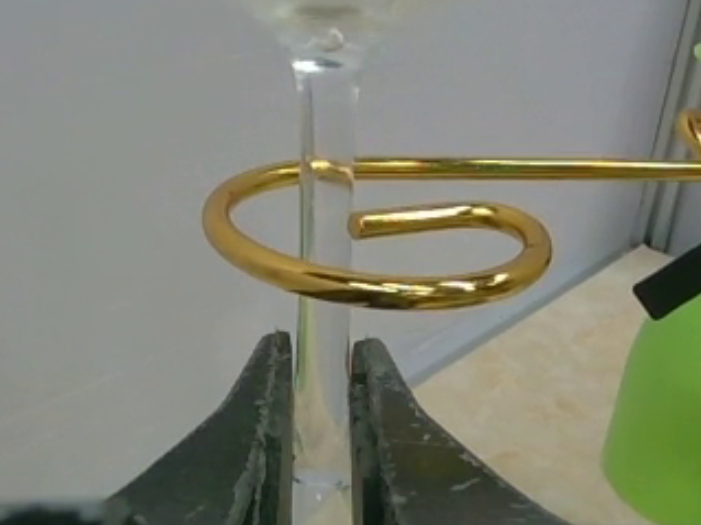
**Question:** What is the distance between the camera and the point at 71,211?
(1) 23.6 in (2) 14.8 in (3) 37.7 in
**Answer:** (2)

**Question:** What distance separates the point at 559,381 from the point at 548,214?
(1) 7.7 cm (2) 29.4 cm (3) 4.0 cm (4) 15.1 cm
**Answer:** (4)

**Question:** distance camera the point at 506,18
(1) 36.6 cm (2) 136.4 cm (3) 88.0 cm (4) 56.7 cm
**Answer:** (4)

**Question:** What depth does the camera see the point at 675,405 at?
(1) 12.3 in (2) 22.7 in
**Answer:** (1)

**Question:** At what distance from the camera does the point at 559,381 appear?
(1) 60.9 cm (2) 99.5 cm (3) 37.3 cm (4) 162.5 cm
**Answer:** (1)

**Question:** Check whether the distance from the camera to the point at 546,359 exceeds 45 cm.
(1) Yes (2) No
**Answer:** (1)

